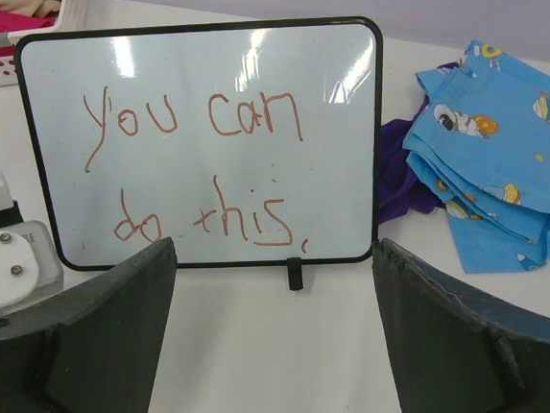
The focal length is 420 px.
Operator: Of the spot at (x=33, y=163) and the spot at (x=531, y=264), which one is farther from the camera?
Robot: the spot at (x=33, y=163)
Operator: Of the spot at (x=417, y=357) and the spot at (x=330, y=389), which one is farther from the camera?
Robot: the spot at (x=330, y=389)
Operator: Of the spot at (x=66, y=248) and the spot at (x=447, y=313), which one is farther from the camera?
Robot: the spot at (x=66, y=248)
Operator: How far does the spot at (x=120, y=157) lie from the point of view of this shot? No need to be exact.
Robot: approx. 36 centimeters
